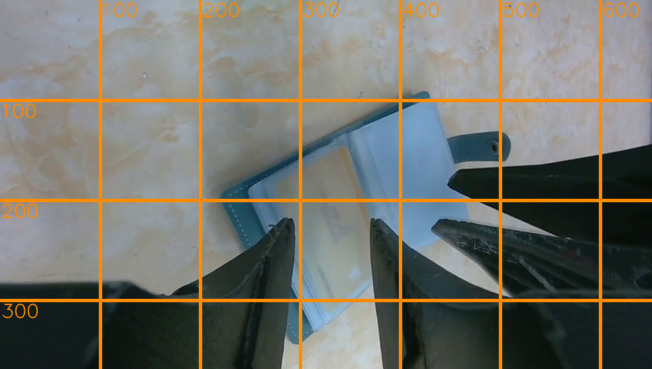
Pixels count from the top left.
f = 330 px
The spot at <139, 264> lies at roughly 152 mm from the camera.
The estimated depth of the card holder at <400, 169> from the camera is 216 mm.
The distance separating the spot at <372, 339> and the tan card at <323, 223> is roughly 102 mm.
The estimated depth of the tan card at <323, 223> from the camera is 193 mm.
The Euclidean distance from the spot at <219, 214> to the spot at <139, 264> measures 42 mm.
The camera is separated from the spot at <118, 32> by 142 mm.
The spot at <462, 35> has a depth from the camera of 266 mm.
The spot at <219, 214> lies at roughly 171 mm from the camera.
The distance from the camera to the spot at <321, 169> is 187 mm.
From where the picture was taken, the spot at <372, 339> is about 234 mm away.
